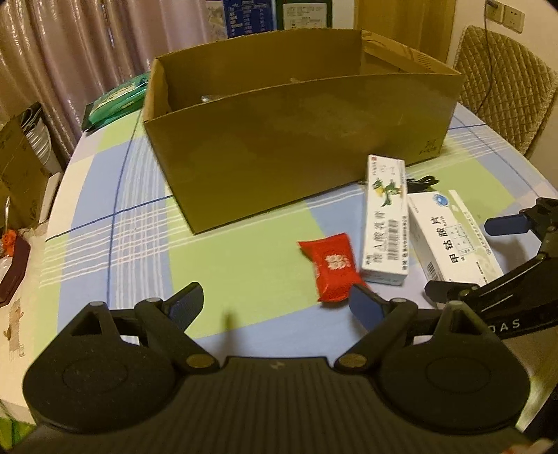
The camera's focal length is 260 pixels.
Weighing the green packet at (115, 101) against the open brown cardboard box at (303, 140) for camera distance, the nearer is the open brown cardboard box.
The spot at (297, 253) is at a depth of 23.4 centimetres.
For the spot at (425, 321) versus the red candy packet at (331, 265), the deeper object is the red candy packet at (331, 265).
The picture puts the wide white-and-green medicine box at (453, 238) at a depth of 19.6 centimetres.
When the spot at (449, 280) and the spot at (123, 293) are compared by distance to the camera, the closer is the spot at (449, 280).
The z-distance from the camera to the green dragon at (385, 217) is 20.4 centimetres.
